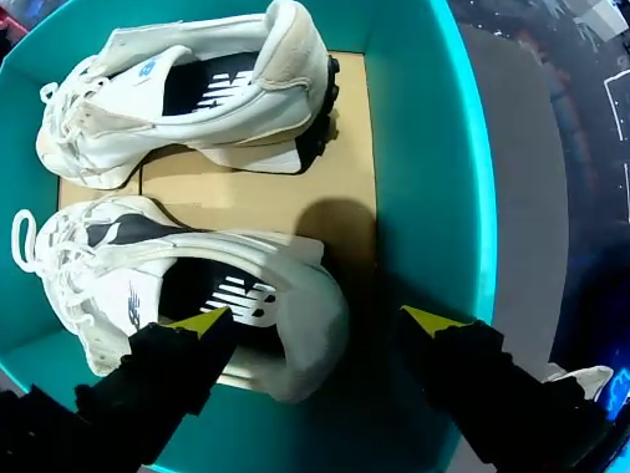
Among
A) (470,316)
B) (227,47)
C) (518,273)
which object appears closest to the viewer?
(470,316)

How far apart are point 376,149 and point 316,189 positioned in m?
0.057

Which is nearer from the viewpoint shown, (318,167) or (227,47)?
(227,47)

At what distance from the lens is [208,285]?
16.6 cm

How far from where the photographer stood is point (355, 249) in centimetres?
20.9

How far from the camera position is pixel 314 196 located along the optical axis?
0.677 ft

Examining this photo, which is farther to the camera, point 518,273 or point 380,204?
point 518,273

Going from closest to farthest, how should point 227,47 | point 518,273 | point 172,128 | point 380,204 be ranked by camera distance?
1. point 172,128
2. point 227,47
3. point 380,204
4. point 518,273

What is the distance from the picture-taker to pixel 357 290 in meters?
0.211

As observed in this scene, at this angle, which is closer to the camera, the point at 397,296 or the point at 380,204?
the point at 397,296

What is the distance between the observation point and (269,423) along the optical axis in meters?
0.138

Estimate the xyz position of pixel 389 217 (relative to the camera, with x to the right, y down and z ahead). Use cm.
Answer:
(5.1, -1.3, 17.8)

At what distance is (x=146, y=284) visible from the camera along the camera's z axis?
0.353 ft

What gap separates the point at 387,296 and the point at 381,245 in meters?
0.039

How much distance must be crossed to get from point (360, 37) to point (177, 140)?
170mm

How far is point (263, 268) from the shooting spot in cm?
11.6

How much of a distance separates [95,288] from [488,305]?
0.635ft

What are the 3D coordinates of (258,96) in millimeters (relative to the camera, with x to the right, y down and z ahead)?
(-26, -64, 107)

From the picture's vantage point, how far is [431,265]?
0.115 meters

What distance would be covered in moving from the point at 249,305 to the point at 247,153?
0.337 ft

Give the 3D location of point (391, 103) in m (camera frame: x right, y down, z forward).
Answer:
(0.049, -0.084, 0.149)

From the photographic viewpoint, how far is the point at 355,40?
17.9cm

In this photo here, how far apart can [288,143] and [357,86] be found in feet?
0.309
